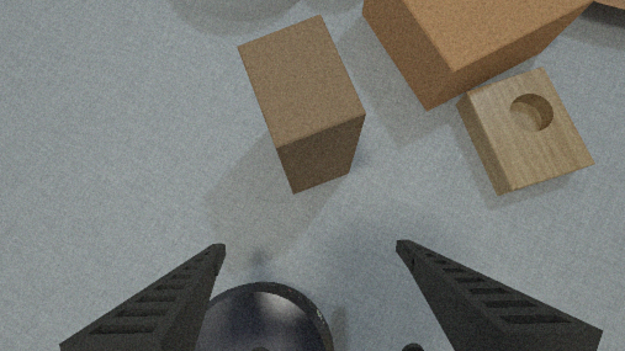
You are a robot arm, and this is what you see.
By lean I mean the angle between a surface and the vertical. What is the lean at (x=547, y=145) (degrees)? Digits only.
90
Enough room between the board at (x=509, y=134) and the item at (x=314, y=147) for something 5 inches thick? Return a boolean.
False
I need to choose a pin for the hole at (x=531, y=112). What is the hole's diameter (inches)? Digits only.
1
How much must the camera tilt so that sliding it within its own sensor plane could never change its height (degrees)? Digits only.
16
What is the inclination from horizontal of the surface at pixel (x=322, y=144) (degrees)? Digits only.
90
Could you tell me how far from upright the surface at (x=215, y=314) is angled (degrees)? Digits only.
89
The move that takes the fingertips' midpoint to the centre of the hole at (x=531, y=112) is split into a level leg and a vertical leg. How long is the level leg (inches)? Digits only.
6
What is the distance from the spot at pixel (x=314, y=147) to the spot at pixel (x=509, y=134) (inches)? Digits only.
5
